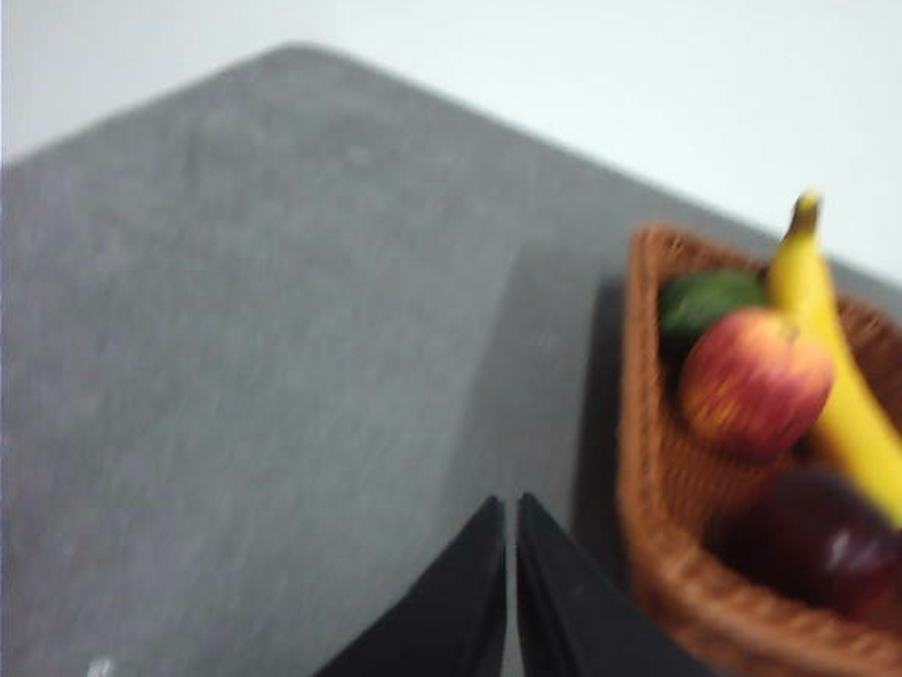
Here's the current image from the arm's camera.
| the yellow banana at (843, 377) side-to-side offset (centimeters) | right: 18 |
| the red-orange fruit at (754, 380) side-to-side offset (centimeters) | right: 11 |
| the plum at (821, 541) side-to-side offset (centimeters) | right: 11 |
